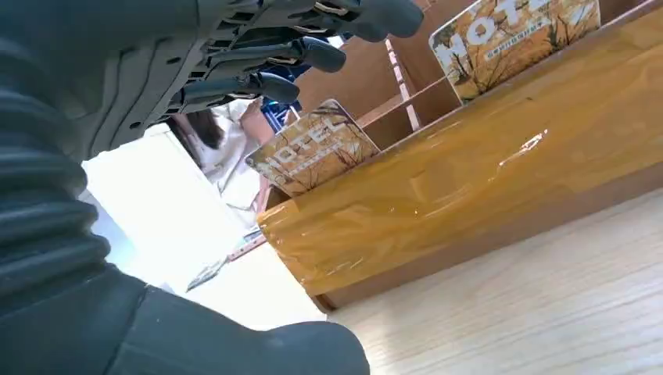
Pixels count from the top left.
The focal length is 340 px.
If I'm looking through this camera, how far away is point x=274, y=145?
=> 14.7 cm
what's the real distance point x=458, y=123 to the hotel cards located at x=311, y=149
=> 6.2 cm
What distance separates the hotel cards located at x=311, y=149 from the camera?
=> 15.1 cm
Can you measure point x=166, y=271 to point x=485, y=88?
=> 44.0 cm
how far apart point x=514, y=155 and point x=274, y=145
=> 9.9 cm
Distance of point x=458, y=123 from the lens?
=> 13.7 cm
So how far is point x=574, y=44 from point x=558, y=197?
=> 5.9 cm
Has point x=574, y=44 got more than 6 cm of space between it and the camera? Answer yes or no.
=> yes
